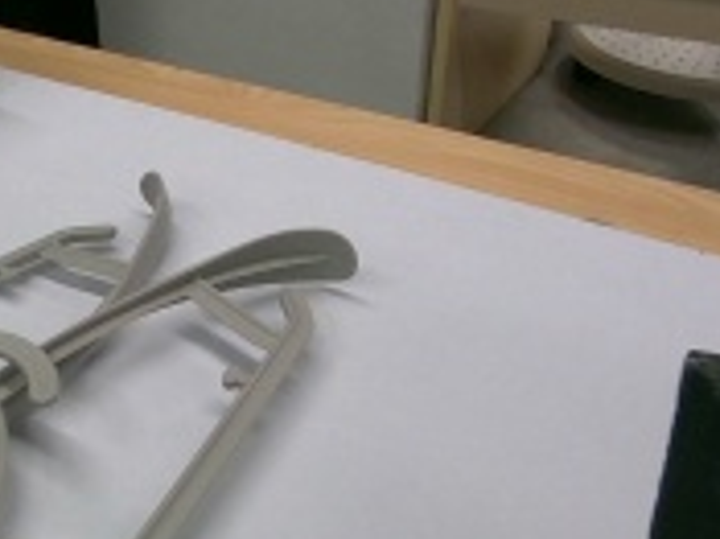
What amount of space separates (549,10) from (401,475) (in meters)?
1.302

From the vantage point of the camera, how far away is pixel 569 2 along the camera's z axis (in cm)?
148.6

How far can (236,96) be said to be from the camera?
60.7cm

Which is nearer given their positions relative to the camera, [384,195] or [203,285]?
[203,285]

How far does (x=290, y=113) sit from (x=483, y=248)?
0.672 feet

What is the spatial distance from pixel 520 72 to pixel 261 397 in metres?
1.740

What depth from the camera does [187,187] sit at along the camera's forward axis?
1.552 ft

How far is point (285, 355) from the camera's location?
0.354 m

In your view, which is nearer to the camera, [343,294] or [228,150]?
[343,294]

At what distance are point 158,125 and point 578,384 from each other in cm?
29.7

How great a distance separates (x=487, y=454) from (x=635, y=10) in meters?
1.251

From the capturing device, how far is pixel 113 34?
1792 millimetres

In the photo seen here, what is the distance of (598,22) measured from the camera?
58.21 inches

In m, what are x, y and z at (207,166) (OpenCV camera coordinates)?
(-0.084, -0.057, 0.493)

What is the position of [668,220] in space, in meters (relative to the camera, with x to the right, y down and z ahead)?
(0.147, -0.023, 0.487)

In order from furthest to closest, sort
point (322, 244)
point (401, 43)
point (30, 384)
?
point (401, 43), point (322, 244), point (30, 384)

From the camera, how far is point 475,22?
165.9 cm

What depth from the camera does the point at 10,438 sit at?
315 mm

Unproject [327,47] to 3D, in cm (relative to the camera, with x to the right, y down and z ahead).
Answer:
(-6.6, -39.7, 165.5)

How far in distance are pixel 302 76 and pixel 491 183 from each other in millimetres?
1235

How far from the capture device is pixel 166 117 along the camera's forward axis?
1.781ft

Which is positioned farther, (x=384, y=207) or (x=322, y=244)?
(x=384, y=207)

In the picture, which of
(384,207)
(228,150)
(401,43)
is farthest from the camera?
(401,43)
